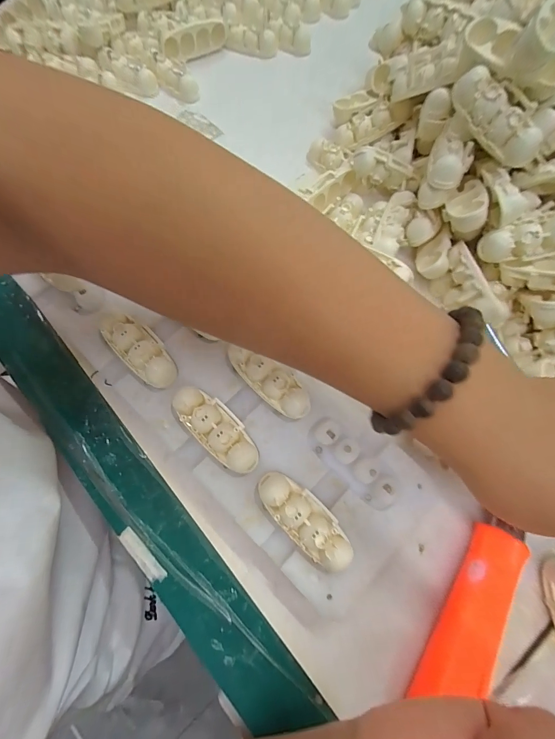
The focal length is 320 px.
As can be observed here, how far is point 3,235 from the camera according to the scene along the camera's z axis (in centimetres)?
11.5

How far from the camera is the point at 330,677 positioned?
0.173m

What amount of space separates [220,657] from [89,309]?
0.754 feet

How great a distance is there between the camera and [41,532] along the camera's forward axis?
165 mm

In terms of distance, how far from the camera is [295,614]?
0.183 m

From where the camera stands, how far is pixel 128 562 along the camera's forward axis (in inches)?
10.46

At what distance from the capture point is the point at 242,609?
0.184 metres

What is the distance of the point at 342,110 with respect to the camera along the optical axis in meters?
0.277

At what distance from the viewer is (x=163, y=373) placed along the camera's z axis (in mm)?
193

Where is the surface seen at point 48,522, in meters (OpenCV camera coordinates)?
(-0.129, 0.087, 0.171)

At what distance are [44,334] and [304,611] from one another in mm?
253

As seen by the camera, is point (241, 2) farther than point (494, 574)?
Yes

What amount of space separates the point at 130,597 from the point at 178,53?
1.640 ft

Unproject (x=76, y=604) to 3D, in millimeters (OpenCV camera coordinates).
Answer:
(-128, 149, 191)

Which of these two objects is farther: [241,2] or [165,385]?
[241,2]

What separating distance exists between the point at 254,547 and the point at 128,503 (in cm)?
8.5

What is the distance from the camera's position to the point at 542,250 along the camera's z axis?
8.18 inches

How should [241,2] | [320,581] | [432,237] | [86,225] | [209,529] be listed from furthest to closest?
[241,2]
[432,237]
[209,529]
[320,581]
[86,225]

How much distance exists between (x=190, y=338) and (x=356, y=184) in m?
0.189

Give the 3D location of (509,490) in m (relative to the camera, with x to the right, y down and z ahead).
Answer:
(0.097, 0.051, 0.134)

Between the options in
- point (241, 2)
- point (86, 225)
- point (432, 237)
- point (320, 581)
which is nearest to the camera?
point (86, 225)

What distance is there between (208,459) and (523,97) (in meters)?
0.288
